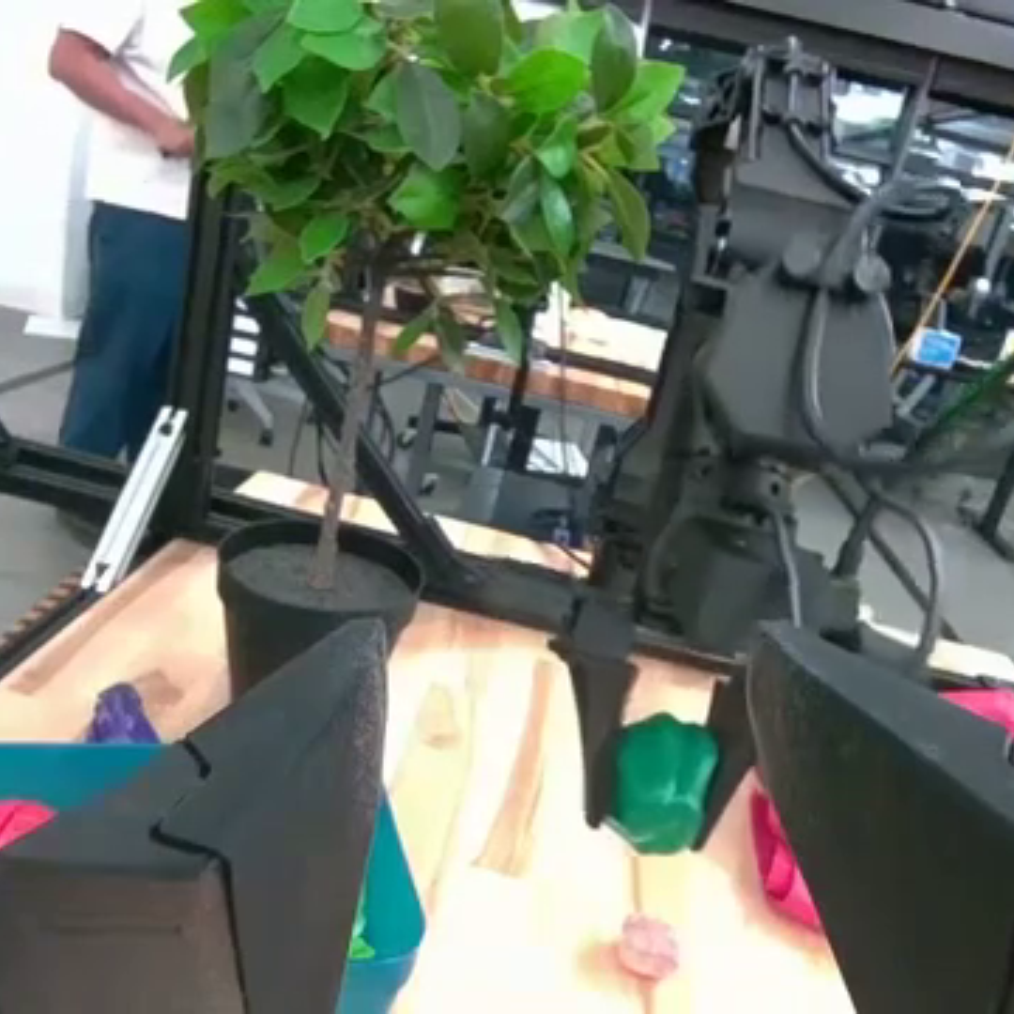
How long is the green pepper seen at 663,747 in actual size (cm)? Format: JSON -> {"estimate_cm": 5.2}
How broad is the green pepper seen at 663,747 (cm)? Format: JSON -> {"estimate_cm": 3.7}
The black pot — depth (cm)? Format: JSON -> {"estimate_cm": 48.8}
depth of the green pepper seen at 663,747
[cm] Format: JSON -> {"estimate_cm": 36.1}
